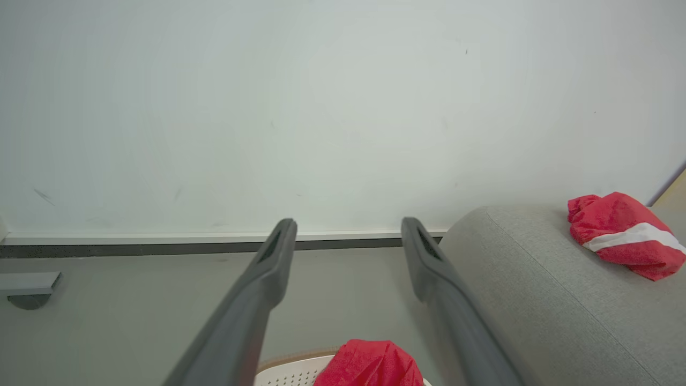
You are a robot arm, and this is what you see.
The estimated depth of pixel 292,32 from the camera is 19 in.
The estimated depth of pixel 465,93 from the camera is 25 in.
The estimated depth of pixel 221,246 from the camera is 28 in.
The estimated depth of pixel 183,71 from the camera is 19 in.
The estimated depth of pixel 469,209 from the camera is 36 in.
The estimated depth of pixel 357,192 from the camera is 29 in.
